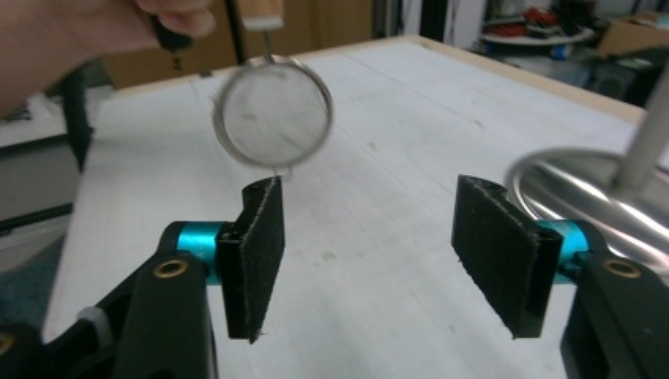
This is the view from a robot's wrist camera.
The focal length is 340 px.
measured depth of the spot at column 226, row 52	1642 millimeters
closest to lens, the spot at column 207, row 259 or the spot at column 368, row 324	the spot at column 207, row 259
the spot at column 560, row 21 depth from viewpoint	2625 millimeters
